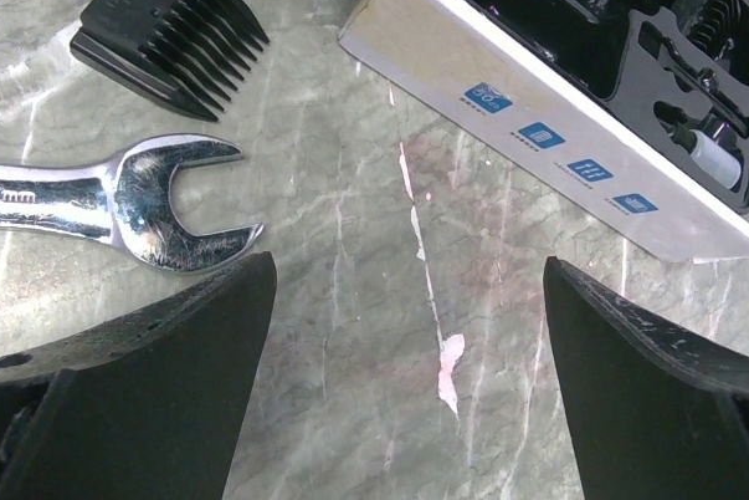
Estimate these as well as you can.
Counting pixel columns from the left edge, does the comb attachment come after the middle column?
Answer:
No
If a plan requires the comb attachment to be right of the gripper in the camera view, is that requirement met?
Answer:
No
